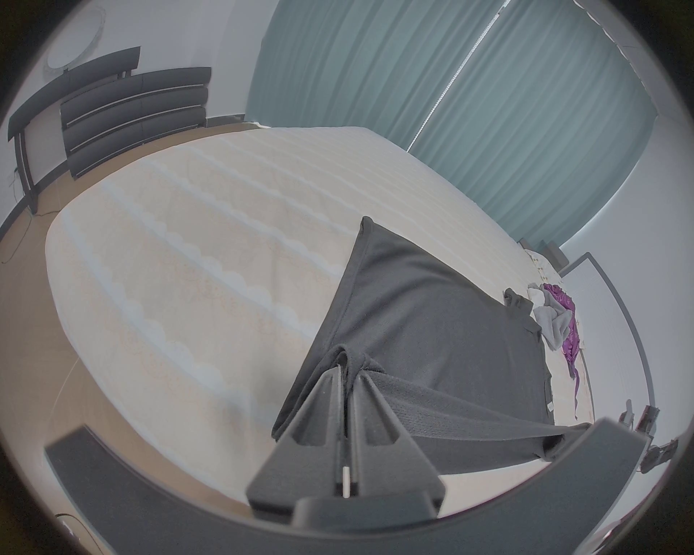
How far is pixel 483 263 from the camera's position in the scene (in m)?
0.45

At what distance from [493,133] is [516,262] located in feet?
3.44

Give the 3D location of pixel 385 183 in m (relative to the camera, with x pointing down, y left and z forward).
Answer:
(-0.249, -0.102, 0.456)

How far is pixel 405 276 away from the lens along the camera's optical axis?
9.43 inches

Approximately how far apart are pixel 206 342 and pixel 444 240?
1.491 ft

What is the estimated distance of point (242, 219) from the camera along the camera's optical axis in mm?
202

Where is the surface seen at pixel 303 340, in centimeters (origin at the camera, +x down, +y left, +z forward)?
(5.5, 3.8, 15.6)

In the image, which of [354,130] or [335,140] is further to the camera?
[354,130]

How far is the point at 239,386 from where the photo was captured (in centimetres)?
11.4

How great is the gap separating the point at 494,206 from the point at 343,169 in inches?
62.76

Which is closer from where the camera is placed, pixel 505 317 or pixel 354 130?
pixel 505 317

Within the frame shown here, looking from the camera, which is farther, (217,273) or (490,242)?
(490,242)

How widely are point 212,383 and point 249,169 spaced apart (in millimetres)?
312

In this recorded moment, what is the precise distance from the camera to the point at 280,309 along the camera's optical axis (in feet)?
0.53

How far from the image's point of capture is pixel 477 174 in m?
1.19

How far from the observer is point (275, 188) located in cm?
26.1

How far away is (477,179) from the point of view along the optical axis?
121.4cm

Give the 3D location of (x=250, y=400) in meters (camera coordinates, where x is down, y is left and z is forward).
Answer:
(0.090, 0.071, 0.113)

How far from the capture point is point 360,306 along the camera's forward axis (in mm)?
184

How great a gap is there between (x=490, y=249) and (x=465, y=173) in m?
1.08

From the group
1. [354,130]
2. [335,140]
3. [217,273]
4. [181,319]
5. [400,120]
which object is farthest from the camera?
[400,120]

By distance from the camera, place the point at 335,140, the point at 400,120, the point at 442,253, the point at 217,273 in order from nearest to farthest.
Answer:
1. the point at 217,273
2. the point at 442,253
3. the point at 335,140
4. the point at 400,120

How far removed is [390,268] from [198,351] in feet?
0.72
